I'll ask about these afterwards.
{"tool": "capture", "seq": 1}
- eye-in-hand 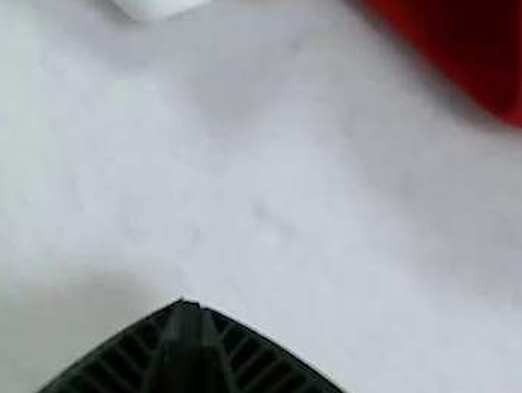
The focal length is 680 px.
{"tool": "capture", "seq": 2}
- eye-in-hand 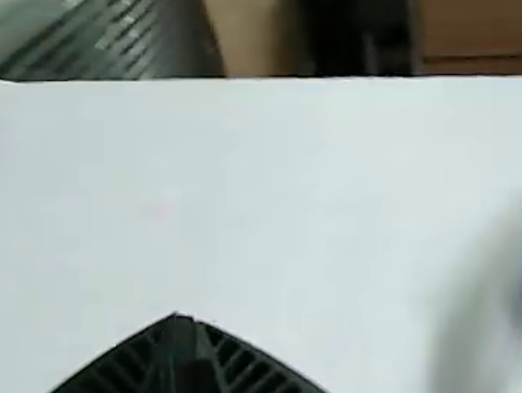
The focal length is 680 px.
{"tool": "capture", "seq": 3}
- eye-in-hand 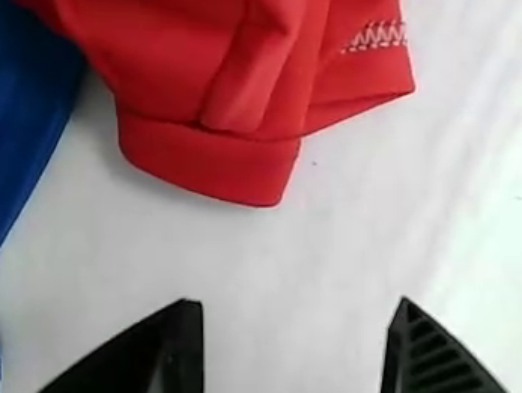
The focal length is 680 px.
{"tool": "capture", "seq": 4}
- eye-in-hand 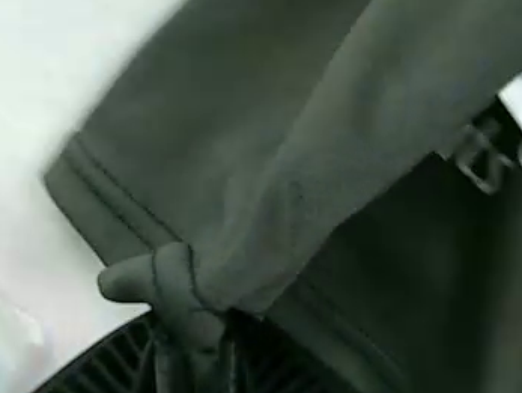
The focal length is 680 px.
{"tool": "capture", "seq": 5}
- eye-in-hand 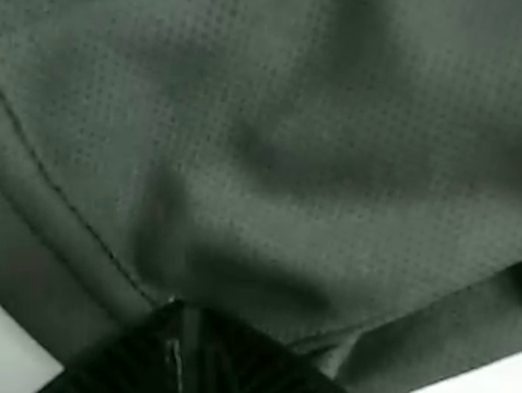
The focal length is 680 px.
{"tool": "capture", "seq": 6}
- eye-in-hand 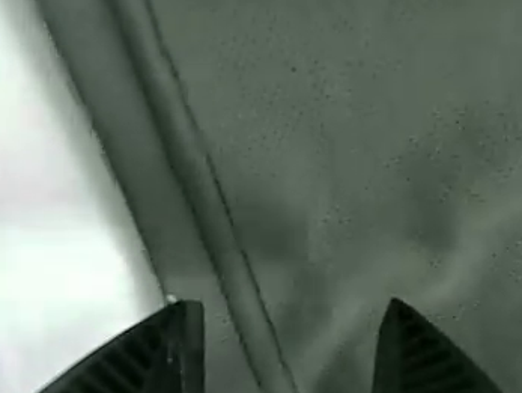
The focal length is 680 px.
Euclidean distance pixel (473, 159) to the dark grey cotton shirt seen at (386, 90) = 22 millimetres
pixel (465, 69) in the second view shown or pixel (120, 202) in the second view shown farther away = pixel (465, 69) in the second view shown
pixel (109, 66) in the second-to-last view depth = 104 millimetres
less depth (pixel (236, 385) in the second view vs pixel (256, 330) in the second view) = pixel (236, 385) in the second view
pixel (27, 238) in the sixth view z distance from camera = 138 millimetres
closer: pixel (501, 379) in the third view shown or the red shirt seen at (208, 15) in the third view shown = the red shirt seen at (208, 15) in the third view shown
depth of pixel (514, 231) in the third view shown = 174 millimetres
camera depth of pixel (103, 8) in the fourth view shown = 218 millimetres
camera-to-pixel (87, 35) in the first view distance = 151 millimetres
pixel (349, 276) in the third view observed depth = 181 millimetres
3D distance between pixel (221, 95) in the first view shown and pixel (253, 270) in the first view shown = 39 millimetres
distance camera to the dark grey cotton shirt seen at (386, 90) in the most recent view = 129 millimetres
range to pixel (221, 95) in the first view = 149 millimetres
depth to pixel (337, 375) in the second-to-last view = 122 millimetres
